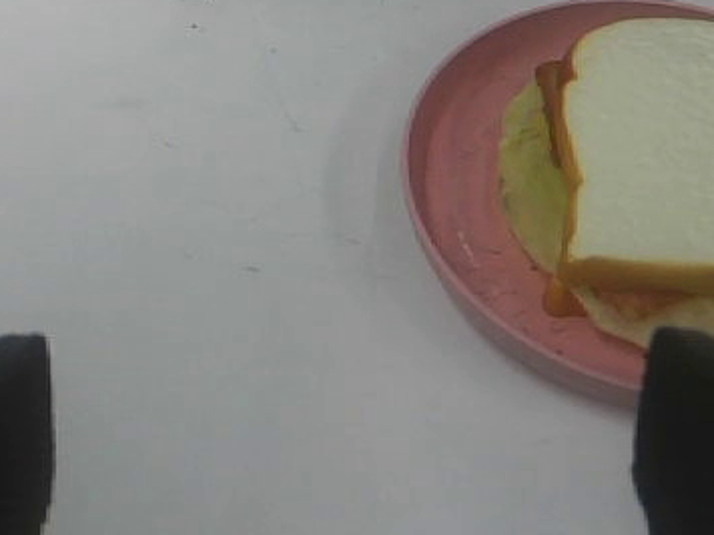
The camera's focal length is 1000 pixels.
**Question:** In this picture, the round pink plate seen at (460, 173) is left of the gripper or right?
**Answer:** Right

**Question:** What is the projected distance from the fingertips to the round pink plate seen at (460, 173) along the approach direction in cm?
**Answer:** 30.8 cm

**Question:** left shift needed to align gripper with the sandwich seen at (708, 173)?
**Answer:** No

